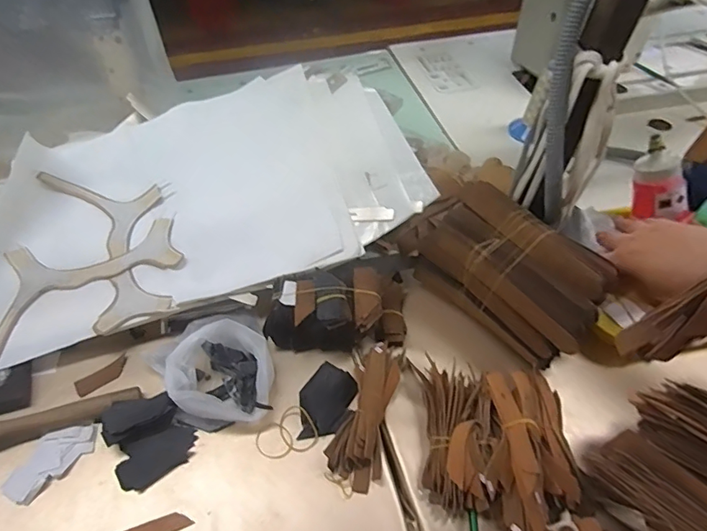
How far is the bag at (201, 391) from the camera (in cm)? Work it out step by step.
Endpoints: (150, 364), (274, 364)
Actual size ~ 13.9 cm
Size in the image = 274 - 150 = 124 px
Focal length ~ 480 px
Depth = focal length * actual size / size in the image = 480 * 13.9 / 124 = 53.8 cm
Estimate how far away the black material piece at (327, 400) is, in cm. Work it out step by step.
Endpoints: (335, 365), (299, 439)
Actual size ~ 9.2 cm
Size in the image = sqrt((335 - 299)**2 + (439 - 365)**2) = 82 px
Depth = focal length * actual size / size in the image = 480 * 9.2 / 82 = 53.9 cm
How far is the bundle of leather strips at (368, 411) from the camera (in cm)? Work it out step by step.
Endpoints: (381, 345), (352, 492)
Actual size ~ 16.1 cm
Size in the image = sqrt((381 - 352)**2 + (492 - 345)**2) = 150 px
Depth = focal length * actual size / size in the image = 480 * 16.1 / 150 = 51.5 cm
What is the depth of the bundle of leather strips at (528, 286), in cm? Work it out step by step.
Endpoints: (424, 214), (593, 324)
Actual size ~ 23.0 cm
Size in the image = sqrt((593 - 424)**2 + (324 - 214)**2) = 202 px
Depth = focal length * actual size / size in the image = 480 * 23.0 / 202 = 54.7 cm
